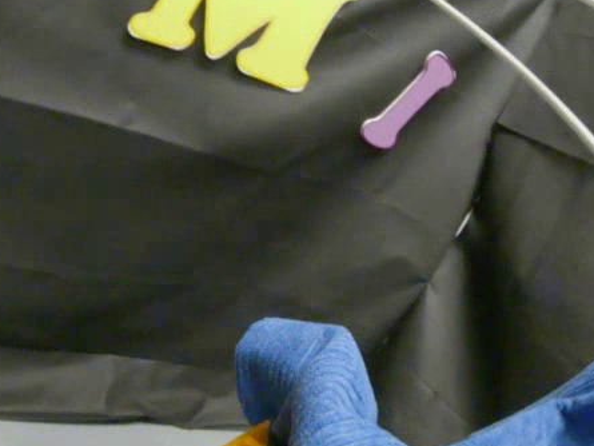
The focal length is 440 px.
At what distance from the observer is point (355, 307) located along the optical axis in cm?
106.5

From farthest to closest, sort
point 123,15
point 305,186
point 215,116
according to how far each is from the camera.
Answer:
point 305,186 > point 215,116 > point 123,15

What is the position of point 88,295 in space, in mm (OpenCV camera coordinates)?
(-441, 171, 814)

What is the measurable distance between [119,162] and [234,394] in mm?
867

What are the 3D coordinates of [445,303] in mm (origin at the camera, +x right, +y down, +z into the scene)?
(374, 228, 1010)

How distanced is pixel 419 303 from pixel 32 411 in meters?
1.112

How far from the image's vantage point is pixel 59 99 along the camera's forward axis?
56.6cm

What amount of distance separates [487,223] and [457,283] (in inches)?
7.37

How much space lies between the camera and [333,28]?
0.703 m

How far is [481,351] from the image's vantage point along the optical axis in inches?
35.14

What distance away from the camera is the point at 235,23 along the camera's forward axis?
63.1cm

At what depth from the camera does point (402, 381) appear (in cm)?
103.4

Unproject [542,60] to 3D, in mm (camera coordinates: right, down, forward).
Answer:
(620, -474, 883)

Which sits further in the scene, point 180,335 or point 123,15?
point 180,335

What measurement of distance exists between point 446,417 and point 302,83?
90.5 centimetres

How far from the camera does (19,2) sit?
17.58 inches

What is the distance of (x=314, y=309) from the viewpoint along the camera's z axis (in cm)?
104.7

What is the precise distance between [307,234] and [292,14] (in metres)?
0.531

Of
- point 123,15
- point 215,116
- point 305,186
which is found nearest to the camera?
point 123,15

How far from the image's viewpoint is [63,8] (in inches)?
19.36

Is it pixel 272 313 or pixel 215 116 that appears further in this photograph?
pixel 272 313

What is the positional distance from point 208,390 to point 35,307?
1.941ft

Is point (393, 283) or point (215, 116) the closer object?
point (215, 116)
